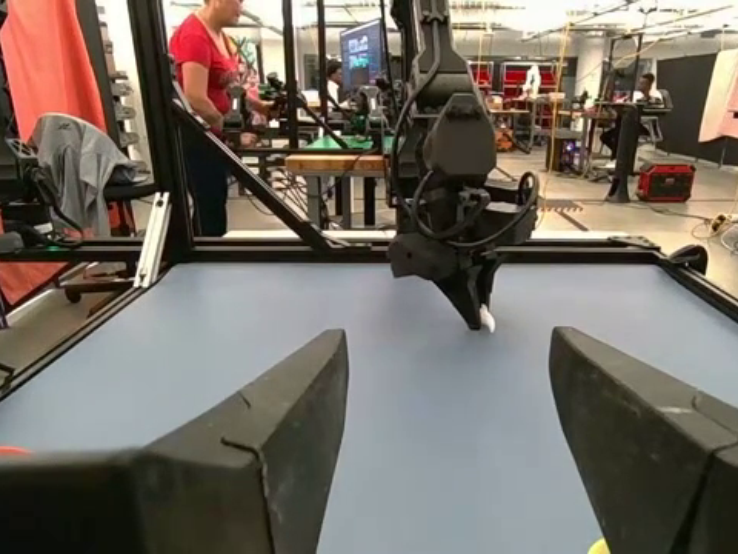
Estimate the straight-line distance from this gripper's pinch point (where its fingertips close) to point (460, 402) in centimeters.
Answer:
32.3

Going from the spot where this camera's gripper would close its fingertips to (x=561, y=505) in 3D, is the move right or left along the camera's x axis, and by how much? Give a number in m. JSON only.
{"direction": "right", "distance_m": 0.103}

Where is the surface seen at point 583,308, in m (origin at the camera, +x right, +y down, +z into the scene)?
(0.255, 0.037, 0.578)

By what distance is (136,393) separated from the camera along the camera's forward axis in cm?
44.4

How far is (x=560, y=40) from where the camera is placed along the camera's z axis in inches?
164.41

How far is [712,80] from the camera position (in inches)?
148.85

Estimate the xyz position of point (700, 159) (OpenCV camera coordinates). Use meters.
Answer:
(3.067, -1.089, 4.411)

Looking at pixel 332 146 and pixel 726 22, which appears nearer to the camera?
pixel 332 146

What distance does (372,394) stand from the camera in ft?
1.408

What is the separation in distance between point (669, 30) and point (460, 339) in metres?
4.607

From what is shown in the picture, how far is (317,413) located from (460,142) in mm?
388

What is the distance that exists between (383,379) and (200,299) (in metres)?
0.297

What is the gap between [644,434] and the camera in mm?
71

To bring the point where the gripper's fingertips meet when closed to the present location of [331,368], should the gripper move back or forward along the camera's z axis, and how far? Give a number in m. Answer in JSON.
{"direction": "back", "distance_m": 0.021}

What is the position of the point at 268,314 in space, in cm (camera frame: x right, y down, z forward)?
(-11.6, 4.4, 59.2)

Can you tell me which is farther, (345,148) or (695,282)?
(345,148)

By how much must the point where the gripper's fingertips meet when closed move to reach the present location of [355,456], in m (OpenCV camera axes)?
(-0.026, 0.109, 0.249)

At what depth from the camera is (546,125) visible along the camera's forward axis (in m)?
4.501

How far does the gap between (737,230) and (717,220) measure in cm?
14.5

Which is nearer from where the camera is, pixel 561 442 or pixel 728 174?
pixel 561 442

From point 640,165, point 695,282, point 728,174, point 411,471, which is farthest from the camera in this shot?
point 728,174

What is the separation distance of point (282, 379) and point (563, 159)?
4.956m

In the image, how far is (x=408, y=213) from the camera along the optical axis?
1.653 ft

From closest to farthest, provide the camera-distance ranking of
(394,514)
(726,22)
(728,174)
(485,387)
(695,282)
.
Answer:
(394,514) → (485,387) → (695,282) → (726,22) → (728,174)

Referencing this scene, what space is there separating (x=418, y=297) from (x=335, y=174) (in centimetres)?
133.4

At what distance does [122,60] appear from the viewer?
10.231 ft

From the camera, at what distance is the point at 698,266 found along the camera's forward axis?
666 mm
